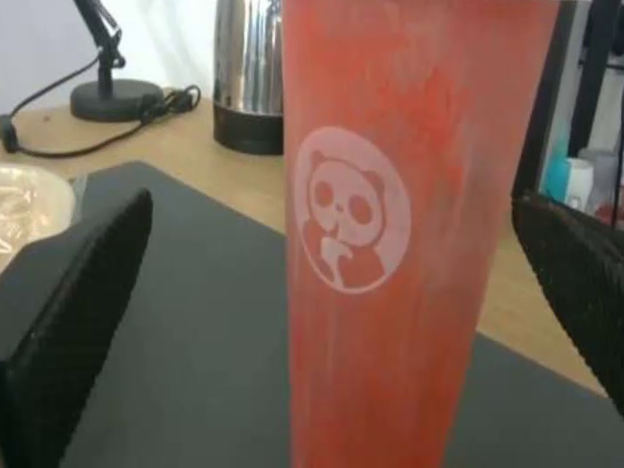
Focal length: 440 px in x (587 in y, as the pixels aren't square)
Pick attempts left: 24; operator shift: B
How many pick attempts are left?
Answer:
24 attempts
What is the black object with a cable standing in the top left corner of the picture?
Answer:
A desk lamp
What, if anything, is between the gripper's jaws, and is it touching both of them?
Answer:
A red cup is between the jaws, but there is a clear gap between it and the left one.
I'm trying to figure out how much farther back point column 479, row 352 is than point column 536, row 35. Any idea in m? A rough figure will do.
Answer:
0.20 m
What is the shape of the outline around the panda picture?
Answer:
An oval
